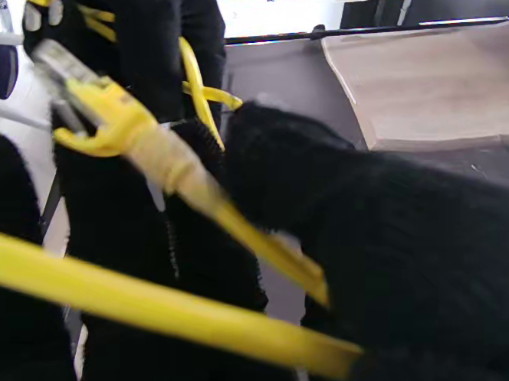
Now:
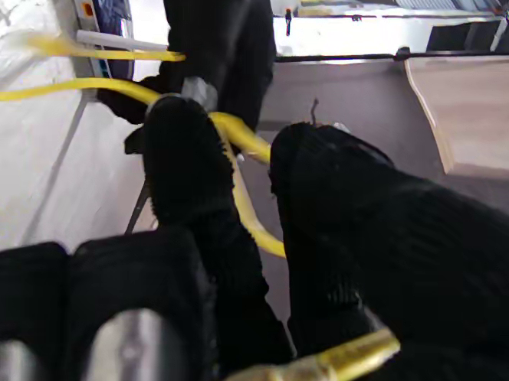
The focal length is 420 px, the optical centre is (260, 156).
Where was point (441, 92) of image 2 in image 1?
[358, 69]
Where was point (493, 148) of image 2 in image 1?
[411, 121]
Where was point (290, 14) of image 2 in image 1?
out of view
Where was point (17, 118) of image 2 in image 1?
out of view
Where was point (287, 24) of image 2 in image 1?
hidden
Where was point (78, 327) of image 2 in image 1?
on the gripper
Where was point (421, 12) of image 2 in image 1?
out of view
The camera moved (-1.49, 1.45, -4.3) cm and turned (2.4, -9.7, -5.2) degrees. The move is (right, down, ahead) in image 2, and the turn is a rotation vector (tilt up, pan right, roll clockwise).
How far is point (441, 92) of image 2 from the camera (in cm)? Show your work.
Same point in image 1: (358, 69)
Lens distortion: small
Without the rotation = (358, 69) rotated by (-2.4, 9.7, 5.2) degrees = (443, 96)
Shift in y = 96 - 92 = 4 px, too small to triangulate
Estimated depth ≈ 98.8 cm
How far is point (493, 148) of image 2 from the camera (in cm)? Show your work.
Same point in image 1: (411, 121)
Lens distortion: small
Without the rotation = (411, 121) rotated by (-2.4, 9.7, 5.2) degrees = (499, 155)
Shift in y = 155 - 148 = 7 px, too small to triangulate
Estimated depth ≈ 82.0 cm
